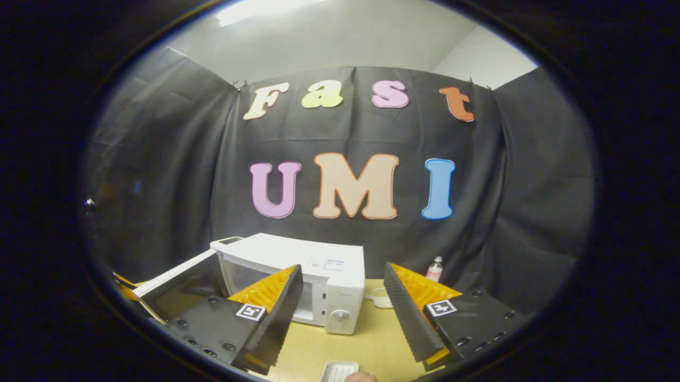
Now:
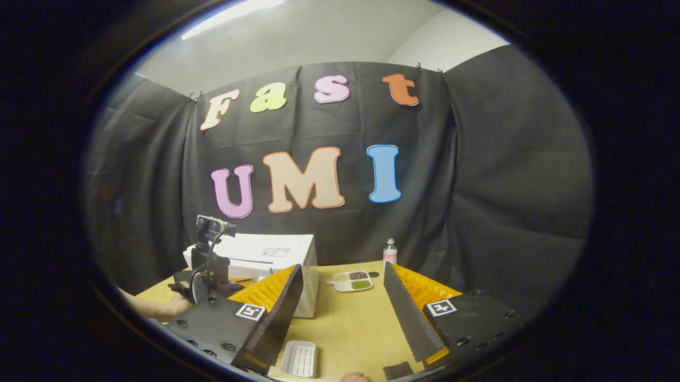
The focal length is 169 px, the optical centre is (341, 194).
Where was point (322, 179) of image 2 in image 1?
[377, 187]
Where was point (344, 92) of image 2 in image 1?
[403, 99]
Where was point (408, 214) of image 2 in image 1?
[456, 233]
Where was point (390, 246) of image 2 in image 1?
[436, 264]
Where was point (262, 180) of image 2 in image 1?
[310, 181]
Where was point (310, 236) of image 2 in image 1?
[360, 249]
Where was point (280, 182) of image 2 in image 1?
[331, 186]
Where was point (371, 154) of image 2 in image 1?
[429, 167]
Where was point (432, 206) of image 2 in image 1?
[477, 226]
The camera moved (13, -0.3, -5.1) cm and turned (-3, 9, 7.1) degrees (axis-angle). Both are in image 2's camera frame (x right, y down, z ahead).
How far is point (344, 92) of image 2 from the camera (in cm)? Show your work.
In image 1: (403, 99)
Lens distortion: too large to triangulate
Depth: about 81.7 cm
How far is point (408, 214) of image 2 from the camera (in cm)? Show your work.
In image 1: (456, 233)
Lens distortion: too large to triangulate
Depth: about 85.3 cm
